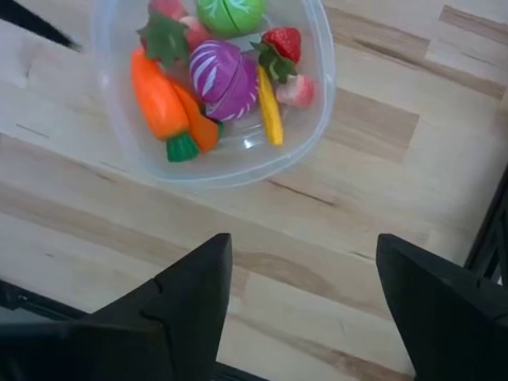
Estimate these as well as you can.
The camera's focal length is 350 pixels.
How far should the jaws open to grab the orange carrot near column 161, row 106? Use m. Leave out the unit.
0.029

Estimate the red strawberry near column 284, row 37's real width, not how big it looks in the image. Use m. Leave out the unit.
0.027

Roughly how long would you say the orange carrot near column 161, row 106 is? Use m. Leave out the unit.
0.068

